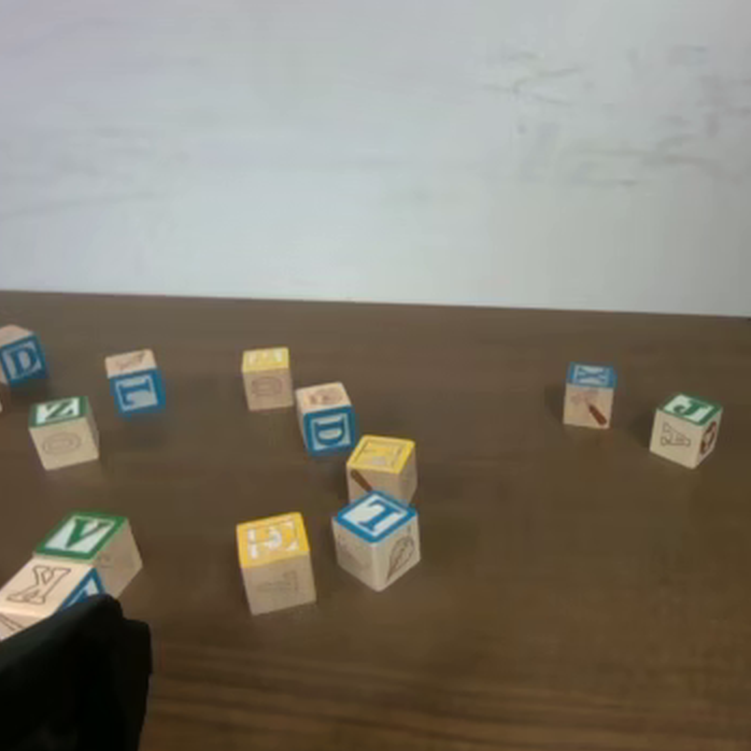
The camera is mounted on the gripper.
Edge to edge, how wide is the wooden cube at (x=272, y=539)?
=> about 3.0 centimeters
